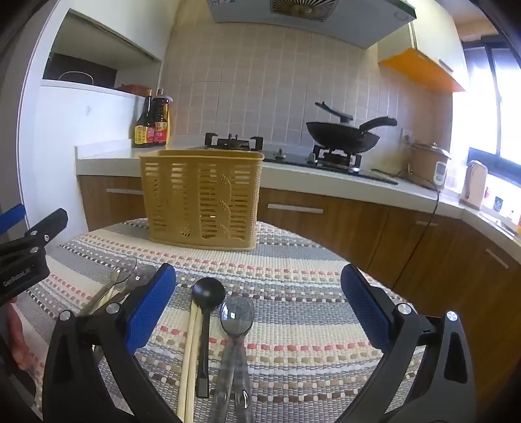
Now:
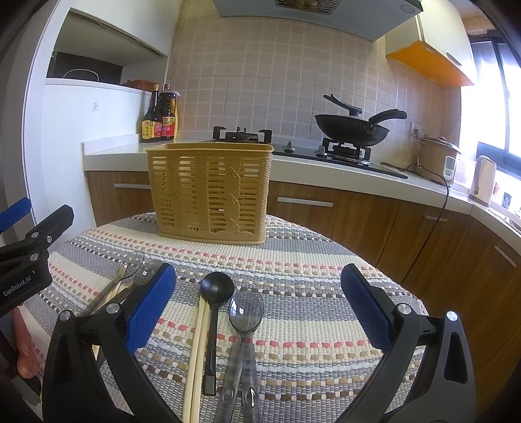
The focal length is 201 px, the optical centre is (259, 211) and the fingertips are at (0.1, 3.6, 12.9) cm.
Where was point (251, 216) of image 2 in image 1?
[241, 223]
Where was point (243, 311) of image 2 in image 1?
[234, 315]
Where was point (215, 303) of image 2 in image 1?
[207, 307]
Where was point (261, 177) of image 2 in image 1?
[252, 184]
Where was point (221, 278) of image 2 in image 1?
[213, 284]
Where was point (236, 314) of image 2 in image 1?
[227, 319]
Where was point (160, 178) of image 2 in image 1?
[152, 184]
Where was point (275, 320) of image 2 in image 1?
[266, 324]
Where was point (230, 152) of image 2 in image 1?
[221, 159]
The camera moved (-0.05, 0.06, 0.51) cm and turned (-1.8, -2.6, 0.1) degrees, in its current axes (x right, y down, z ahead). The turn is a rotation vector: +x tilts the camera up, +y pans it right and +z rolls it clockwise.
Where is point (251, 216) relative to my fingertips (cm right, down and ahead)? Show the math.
Same point in image 1: (241, 223)
Lens distortion: small
Without the rotation = (241, 223) rotated by (1.8, 2.6, -0.1) degrees = (250, 217)
Disparity in x = 250 − 251 = -1 px, too small to triangulate
Depth ≈ 29.1 cm
Right of the camera = (x − centre x) × depth ÷ focal length = (251 − 259) × 29.1 ÷ 201 = -1.2 cm
Down from the camera = (y − centre y) × depth ÷ focal length = (216 − 211) × 29.1 ÷ 201 = 0.7 cm
Offset = (right, down, depth) − fingertips = (-1.2, 0.7, 29.1) − (0.1, 3.6, 12.9) = (-1.3, -2.9, 16.2) cm
If I closed now, would that point be between the fingertips? no
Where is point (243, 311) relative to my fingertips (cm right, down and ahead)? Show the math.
Same point in image 1: (234, 315)
Lens distortion: too large to triangulate
Depth ≈ 19.1 cm
Right of the camera ≈ -1.8 cm
Down from the camera ≈ 10.4 cm
Offset = (right, down, depth) − fingertips = (-1.8, 10.4, 19.1) − (0.1, 3.6, 12.9) = (-1.9, 6.8, 6.2) cm
If I closed now, would that point be between the fingertips? no
